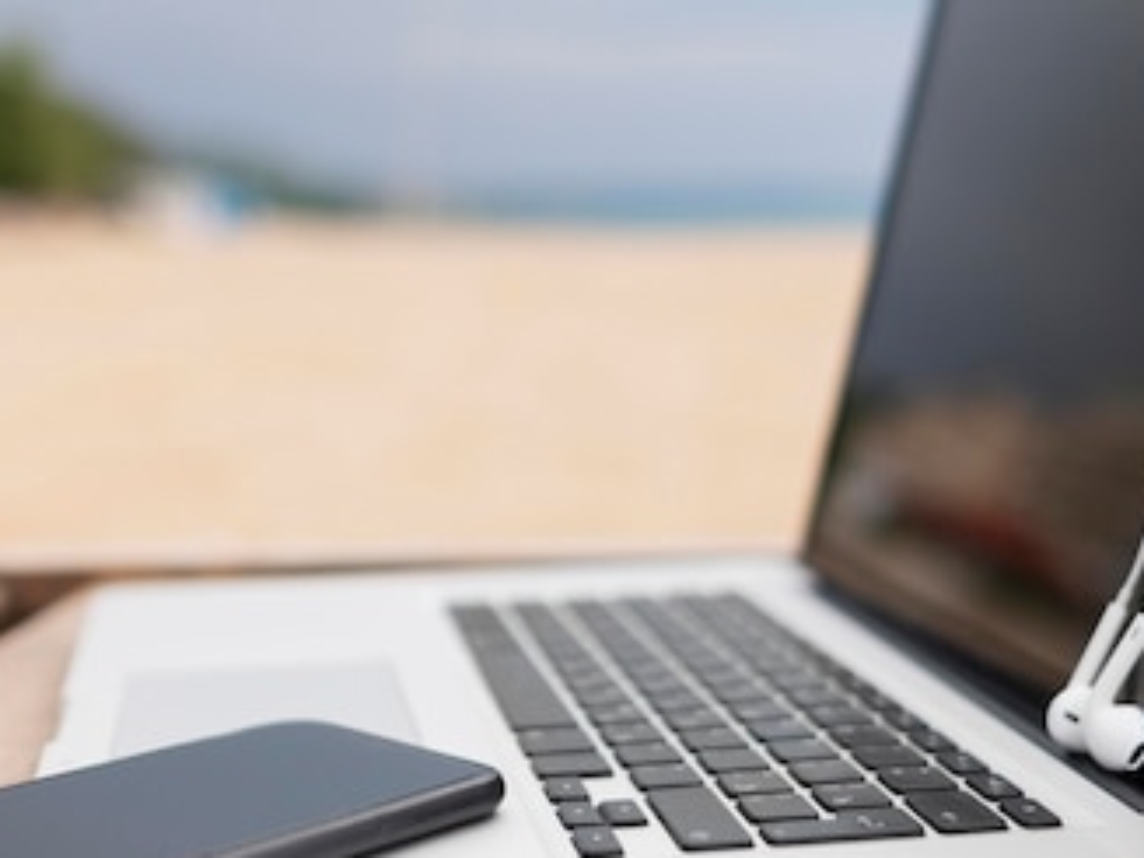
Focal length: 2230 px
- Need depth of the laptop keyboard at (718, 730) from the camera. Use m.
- ~0.472 m.
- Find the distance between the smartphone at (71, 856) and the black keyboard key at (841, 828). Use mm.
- ~138 mm.
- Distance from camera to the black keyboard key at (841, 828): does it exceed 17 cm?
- Yes.
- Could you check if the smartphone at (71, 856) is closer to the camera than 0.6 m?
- Yes.
